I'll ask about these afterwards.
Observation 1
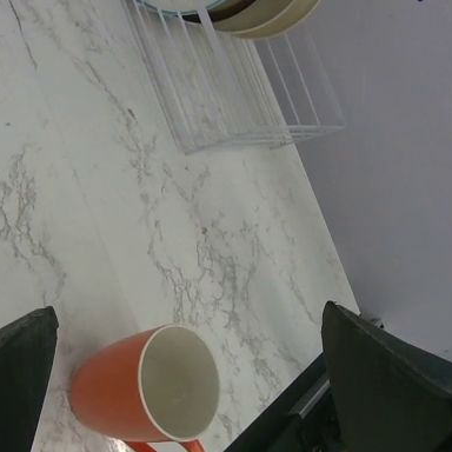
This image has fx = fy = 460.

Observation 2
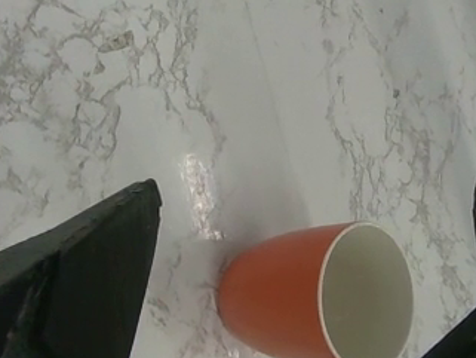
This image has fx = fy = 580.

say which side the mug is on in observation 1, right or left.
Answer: left
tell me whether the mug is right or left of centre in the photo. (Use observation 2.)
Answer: right
